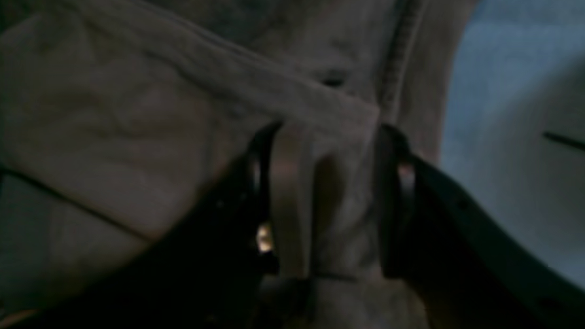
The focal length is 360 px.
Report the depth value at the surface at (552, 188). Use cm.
I'd say 14.3 centimetres.
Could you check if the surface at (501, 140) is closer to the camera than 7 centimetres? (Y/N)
N
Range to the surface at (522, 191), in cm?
14.7 centimetres or so.
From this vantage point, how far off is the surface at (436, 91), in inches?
5.4 inches.
